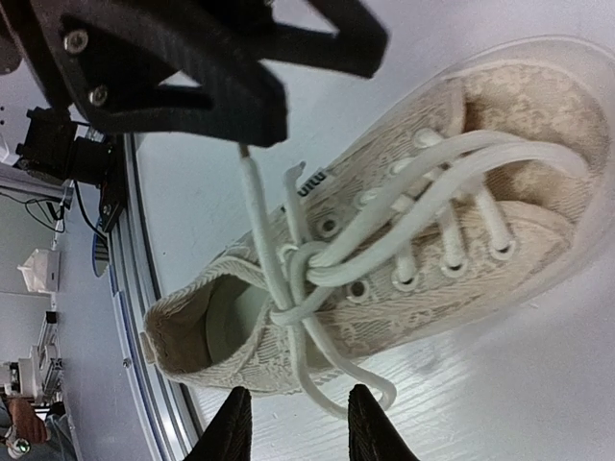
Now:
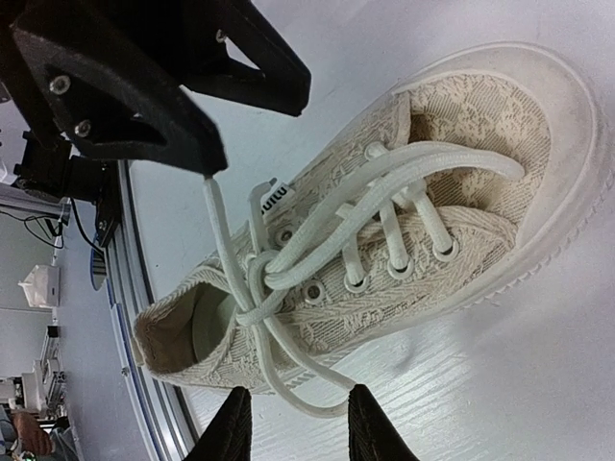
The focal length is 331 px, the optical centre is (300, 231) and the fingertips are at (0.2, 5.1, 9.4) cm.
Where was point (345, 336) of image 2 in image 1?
[390, 338]
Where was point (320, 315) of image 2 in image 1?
[364, 315]
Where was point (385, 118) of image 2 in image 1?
[436, 104]
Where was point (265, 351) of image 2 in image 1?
[300, 353]
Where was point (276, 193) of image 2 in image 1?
[313, 178]
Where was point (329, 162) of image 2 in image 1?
[373, 148]
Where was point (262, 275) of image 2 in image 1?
[305, 269]
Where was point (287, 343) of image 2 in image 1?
[326, 344]
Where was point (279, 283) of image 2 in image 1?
[328, 279]
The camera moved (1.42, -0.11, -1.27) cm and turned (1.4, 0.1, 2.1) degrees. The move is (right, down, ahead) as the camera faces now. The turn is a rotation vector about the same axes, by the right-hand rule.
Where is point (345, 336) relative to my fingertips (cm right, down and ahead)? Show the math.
Same point in image 1: (390, 338)
Lens distortion: small
Without the rotation = (390, 338) rotated by (-1.4, -0.1, -2.1) degrees = (394, 344)
Parallax in x = 394 − 345 = 49 px
Pixels from centre = 394 − 300 = 94 px
Depth = (focal length × move right − pixels from centre × move ahead) ÷ parallax = (331 × 1.42 − 94 × (-1.27)) ÷ 49 = (470.02 − (-119.38)) ÷ 49 = 589.4 ÷ 49 = 12.0 cm
Right of the camera ≈ 1.7 cm
Down from the camera ≈ 4.0 cm
Offset = (right, down, depth) − fingertips = (1.7, 4.0, 12.0) − (0.2, 5.1, 9.4) = (1.5, -1.1, 2.6) cm
If I closed now, would that point be between the fingertips? no
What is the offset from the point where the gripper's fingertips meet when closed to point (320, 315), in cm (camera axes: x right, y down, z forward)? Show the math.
Same point in image 1: (364, 315)
Lens distortion: small
Without the rotation = (364, 315) rotated by (-1.4, -0.1, -2.1) degrees = (367, 321)
Parallax in x = 367 − 320 = 47 px
Pixels from centre = 367 − 300 = 67 px
Depth = (focal length × move right − pixels from centre × move ahead) ÷ parallax = (331 × 1.42 − 67 × (-1.27)) ÷ 47 = (470.02 − (-85.09)) ÷ 47 = 555.11 ÷ 47 = 11.8 cm
Right of the camera = (x − centre x) × depth ÷ focal length = (320 − 300) × 11.8 ÷ 331 = 0.7 cm
Down from the camera = (y − centre y) × depth ÷ focal length = (315 − 231) × 11.8 ÷ 331 = 3.0 cm
Offset = (right, down, depth) − fingertips = (0.7, 3.0, 11.8) − (0.2, 5.1, 9.4) = (0.5, -2.1, 2.4) cm
If I closed now, would that point be between the fingertips? no
